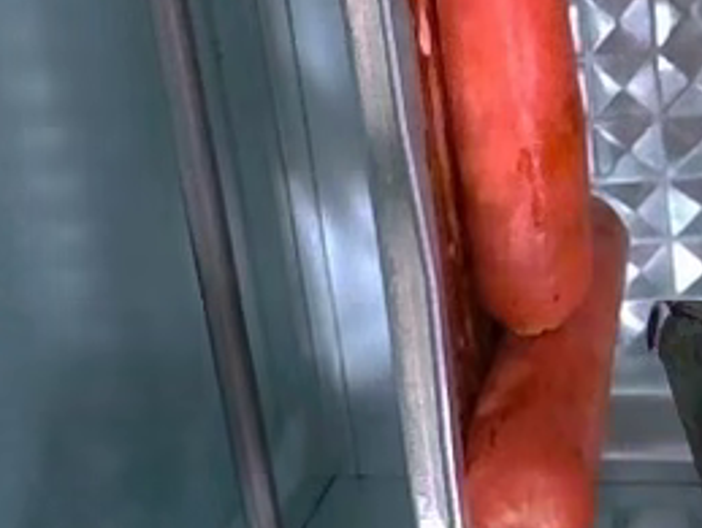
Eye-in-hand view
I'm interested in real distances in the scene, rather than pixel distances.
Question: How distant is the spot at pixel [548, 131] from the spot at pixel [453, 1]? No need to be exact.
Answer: 0.02 metres

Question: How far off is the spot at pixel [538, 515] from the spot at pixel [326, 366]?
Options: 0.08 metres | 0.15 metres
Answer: 0.15 metres

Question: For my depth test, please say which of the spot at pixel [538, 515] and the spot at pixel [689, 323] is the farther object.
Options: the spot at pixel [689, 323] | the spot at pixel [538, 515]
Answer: the spot at pixel [538, 515]

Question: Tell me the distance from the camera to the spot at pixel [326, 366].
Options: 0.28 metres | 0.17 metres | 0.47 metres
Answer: 0.28 metres

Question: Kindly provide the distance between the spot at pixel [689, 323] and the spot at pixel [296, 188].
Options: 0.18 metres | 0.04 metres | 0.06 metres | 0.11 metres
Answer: 0.18 metres

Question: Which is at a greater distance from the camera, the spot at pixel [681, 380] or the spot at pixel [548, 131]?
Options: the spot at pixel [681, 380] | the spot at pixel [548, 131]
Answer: the spot at pixel [548, 131]

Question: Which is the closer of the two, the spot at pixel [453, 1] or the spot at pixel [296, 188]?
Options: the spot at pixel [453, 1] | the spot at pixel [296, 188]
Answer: the spot at pixel [453, 1]

